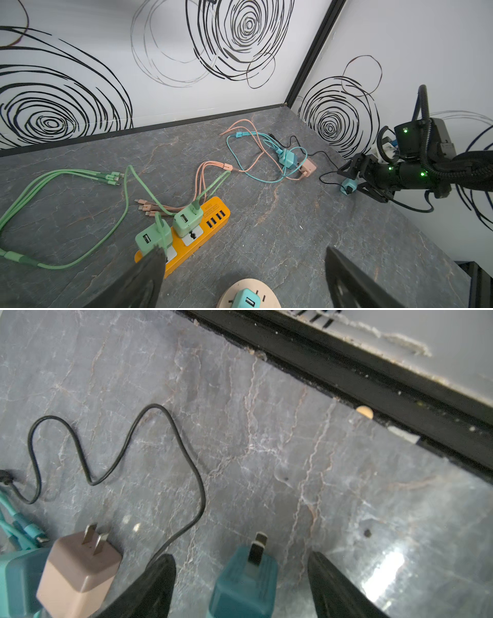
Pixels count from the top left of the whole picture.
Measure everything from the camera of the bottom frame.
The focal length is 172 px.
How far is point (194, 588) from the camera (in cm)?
11.9
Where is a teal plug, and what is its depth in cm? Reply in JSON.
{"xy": [242, 585], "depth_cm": 7.8}
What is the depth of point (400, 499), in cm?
9.1
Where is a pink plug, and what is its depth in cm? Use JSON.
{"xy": [79, 571], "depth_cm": 11.3}
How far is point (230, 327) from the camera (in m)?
0.126
